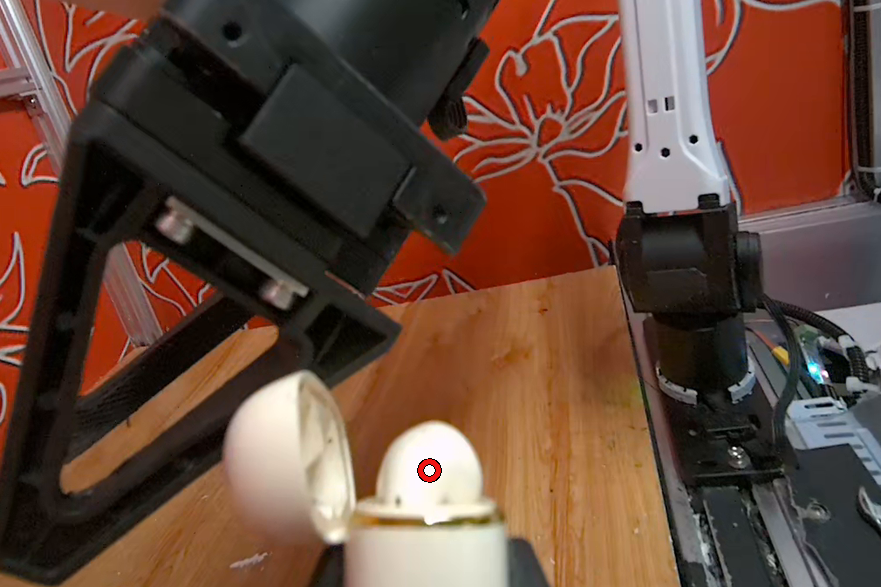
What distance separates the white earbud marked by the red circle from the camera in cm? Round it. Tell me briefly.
I'd say 8 cm.

